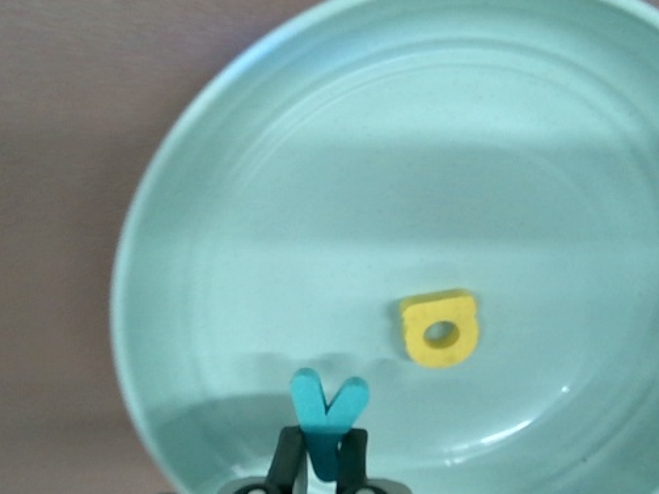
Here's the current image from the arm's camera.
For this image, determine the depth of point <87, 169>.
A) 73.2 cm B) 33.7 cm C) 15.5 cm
C)
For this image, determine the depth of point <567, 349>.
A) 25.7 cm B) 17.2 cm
B)
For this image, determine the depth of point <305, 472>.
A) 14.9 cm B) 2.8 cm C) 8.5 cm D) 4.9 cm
A)
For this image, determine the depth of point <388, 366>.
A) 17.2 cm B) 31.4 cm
A)
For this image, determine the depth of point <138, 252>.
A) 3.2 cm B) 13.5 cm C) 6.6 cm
B)
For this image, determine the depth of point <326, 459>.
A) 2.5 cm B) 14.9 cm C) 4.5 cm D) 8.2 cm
B)
